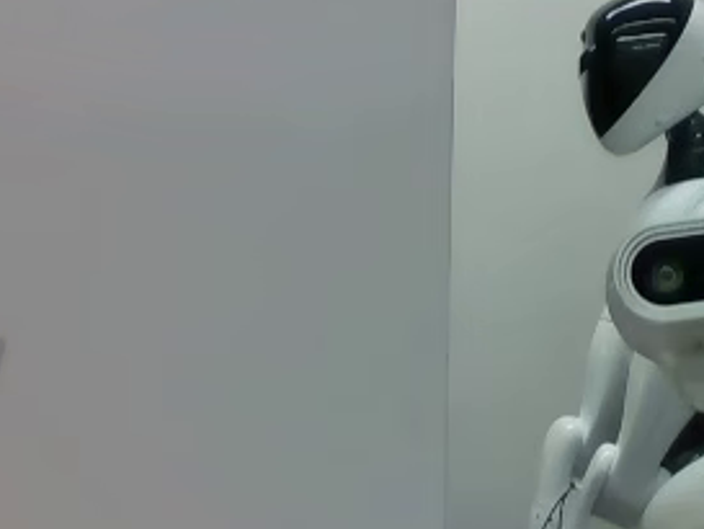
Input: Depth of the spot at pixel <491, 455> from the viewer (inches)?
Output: 96.0 in
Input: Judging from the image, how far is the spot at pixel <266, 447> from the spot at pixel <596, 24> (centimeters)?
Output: 138.3 cm
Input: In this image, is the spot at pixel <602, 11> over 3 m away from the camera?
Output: no
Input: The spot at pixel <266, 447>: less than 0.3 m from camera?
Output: no
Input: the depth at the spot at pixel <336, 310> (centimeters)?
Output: 67.8 cm
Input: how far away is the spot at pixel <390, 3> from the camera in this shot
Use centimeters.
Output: 67.9 cm
